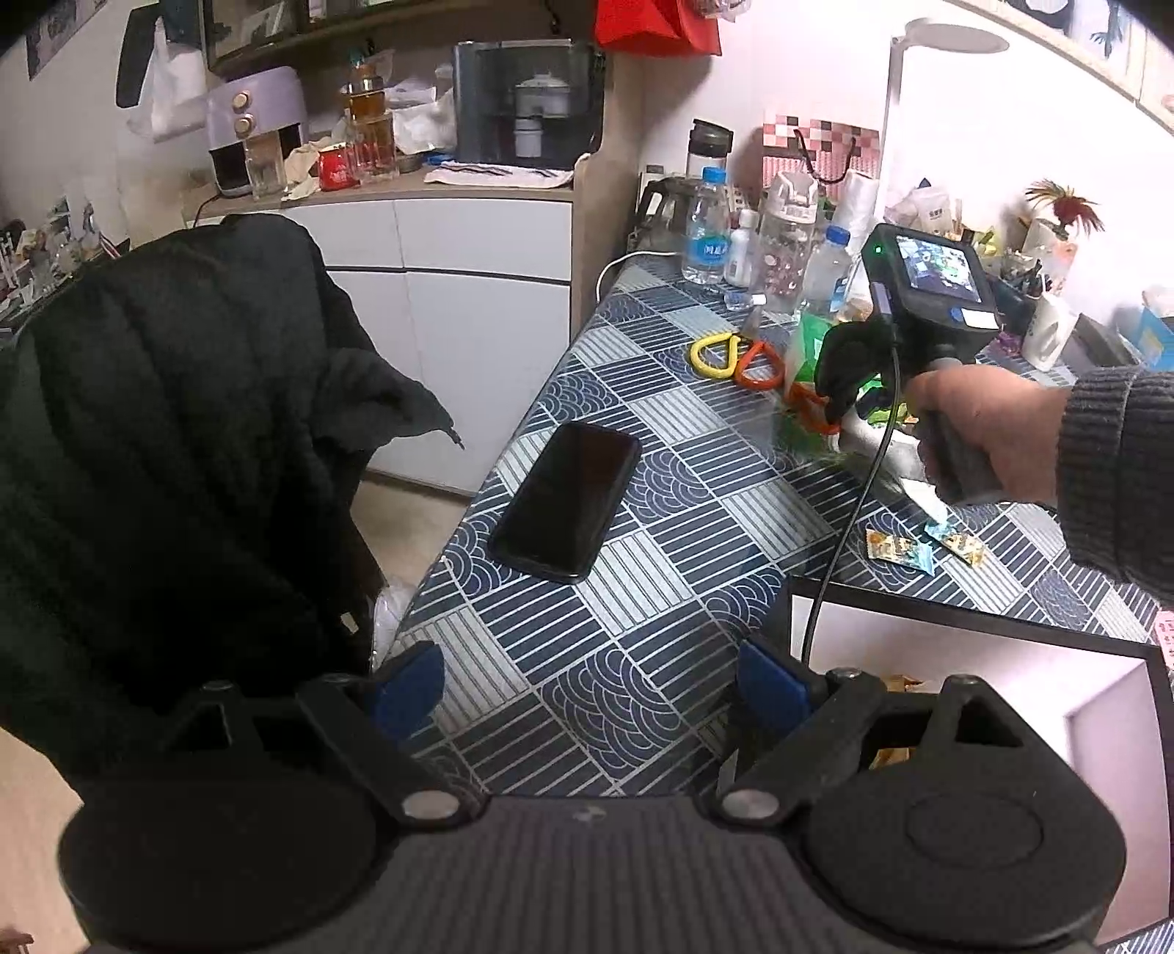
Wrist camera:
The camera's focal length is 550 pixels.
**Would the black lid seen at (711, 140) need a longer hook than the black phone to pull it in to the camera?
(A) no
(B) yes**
B

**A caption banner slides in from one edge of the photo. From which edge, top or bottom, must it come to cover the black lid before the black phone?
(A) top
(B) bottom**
A

